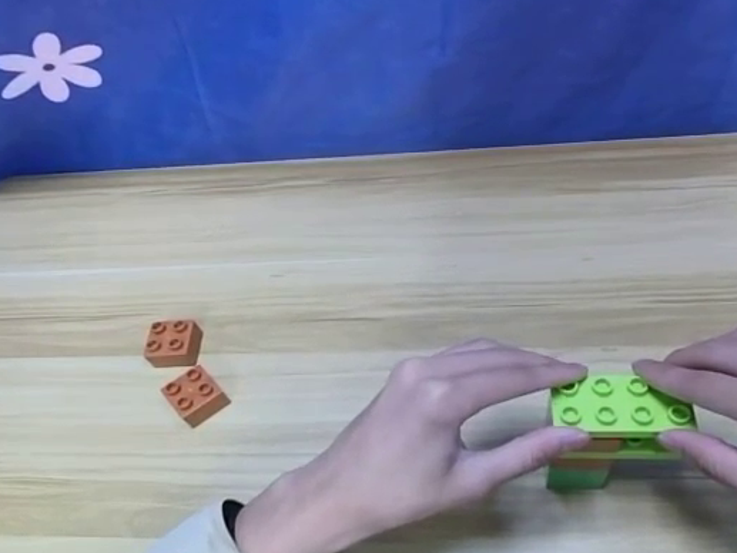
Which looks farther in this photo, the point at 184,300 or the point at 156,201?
the point at 156,201

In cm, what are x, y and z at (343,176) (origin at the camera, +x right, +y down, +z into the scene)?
(-2.1, -9.4, 57.9)

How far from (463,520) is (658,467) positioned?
0.120 metres

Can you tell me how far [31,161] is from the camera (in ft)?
2.039

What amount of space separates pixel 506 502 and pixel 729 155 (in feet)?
1.186

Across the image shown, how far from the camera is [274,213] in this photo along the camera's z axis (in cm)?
56.0

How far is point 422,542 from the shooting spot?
1.248ft

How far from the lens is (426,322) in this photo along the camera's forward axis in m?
0.475

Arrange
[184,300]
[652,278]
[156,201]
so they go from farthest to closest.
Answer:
1. [156,201]
2. [184,300]
3. [652,278]

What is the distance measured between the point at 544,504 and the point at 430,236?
9.25 inches

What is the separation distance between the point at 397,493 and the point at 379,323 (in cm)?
21.0

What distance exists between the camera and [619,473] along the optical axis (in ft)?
1.266

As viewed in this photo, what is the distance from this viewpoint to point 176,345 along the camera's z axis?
469 mm

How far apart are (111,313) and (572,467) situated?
35.7 cm

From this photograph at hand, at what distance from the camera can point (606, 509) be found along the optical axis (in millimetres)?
377

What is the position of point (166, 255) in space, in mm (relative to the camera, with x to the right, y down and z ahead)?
(-162, -18, 548)

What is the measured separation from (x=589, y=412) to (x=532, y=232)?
232 millimetres

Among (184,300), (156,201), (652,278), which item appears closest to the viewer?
(652,278)

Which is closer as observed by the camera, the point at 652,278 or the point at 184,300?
the point at 652,278

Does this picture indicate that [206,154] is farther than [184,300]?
Yes

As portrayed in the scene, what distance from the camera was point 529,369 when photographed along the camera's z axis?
0.303m

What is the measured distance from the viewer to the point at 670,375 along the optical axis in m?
0.296

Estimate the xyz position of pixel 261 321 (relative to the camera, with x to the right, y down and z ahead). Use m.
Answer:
(-0.079, 0.037, 0.497)
